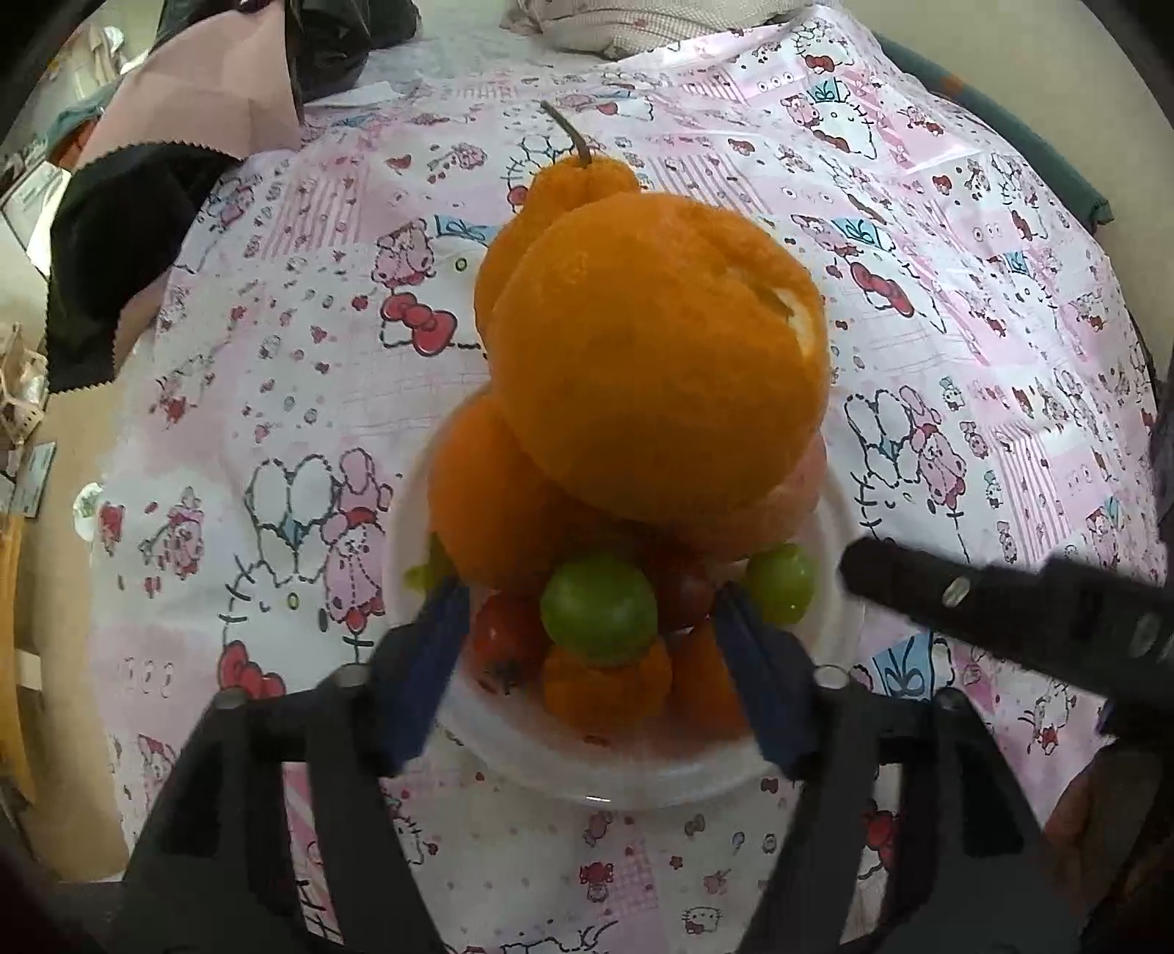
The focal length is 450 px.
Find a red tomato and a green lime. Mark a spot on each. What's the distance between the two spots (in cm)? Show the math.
Red tomato: at (507, 641), depth ≈ 14.5 cm
Green lime: at (596, 601), depth ≈ 12.2 cm
Offset across the image ≈ 3.7 cm
Depth offset = 14.5 − 12.2 = 2.3 cm
Distance = √(offset across the image² + depth offset²) = √(3.7² + 2.3²) = 4.4 cm
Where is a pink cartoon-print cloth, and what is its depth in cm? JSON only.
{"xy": [303, 362], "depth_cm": 21.1}
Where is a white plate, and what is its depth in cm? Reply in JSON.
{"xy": [658, 766], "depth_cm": 13.4}
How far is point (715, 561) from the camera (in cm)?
16.9
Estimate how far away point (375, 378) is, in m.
0.212
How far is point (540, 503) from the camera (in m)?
0.126
